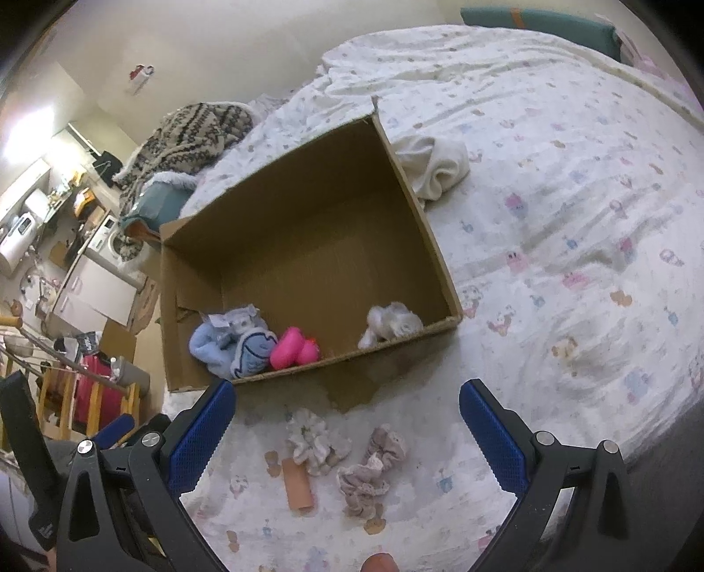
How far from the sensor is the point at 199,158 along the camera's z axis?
0.650m

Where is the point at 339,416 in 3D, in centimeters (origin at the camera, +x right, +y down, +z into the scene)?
(-1.0, 10.0, 23.1)

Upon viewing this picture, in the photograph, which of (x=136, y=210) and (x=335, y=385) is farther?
(x=136, y=210)

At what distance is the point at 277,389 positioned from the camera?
27.2 centimetres

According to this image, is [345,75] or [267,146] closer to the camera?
[267,146]

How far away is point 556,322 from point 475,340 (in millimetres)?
71

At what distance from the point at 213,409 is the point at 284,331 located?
213mm

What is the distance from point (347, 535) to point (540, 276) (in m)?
0.281

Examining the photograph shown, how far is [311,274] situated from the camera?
300mm

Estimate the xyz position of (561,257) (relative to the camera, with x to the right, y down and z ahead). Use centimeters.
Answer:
(20.2, -4.6, 19.9)

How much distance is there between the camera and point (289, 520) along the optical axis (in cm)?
18.7

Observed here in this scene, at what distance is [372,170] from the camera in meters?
0.257

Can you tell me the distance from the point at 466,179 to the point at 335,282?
208mm

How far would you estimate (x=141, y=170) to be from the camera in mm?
861

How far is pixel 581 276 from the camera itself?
0.577ft

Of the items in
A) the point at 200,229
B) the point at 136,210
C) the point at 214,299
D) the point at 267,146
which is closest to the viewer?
the point at 200,229

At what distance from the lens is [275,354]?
0.255 meters

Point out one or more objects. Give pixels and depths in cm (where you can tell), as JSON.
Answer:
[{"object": "cardboard box", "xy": [409, 194], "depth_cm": 17.0}, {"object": "bed", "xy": [572, 185]}, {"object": "pale scrunchie", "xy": [315, 440], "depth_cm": 20.4}, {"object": "pinkish scrunchie", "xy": [374, 471], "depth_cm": 15.7}, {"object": "white cloth", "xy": [434, 167], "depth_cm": 26.5}, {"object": "white scrunchie", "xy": [392, 326], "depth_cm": 20.9}]
